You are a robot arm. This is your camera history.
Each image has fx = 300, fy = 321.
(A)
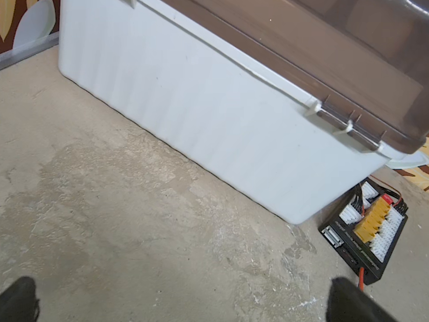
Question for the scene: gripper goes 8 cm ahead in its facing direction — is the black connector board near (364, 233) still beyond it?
yes
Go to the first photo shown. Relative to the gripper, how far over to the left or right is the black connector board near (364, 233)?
right: 20.5 cm
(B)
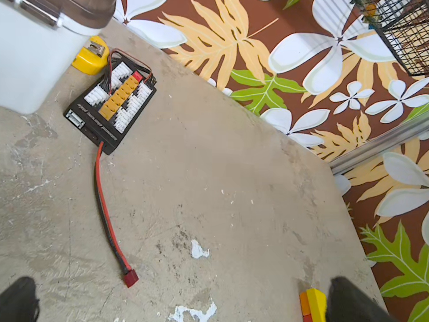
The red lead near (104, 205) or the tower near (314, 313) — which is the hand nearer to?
the red lead
